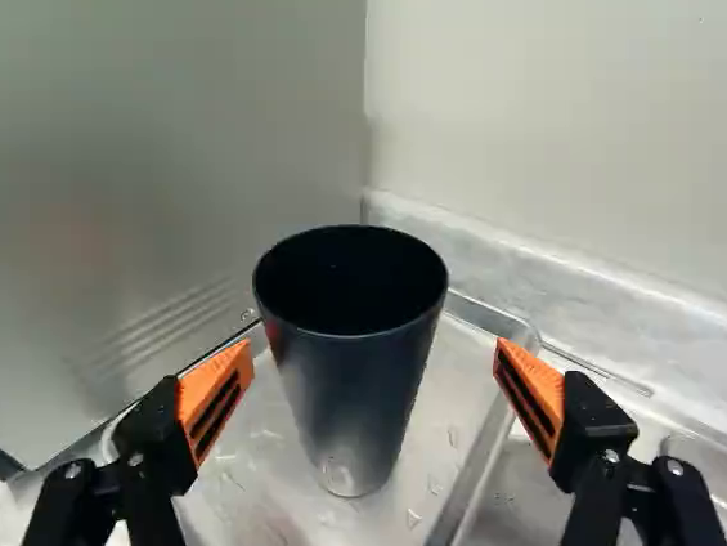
Report the depth value at the surface at (573,349). (in cm) A rough figure will do.
32 cm
Depth of the dark cup from the viewer? (in cm) A rough figure will do.
13 cm
I wonder if the surface at (26,256) is further away from the camera than the surface at (417,9). True or false?
false
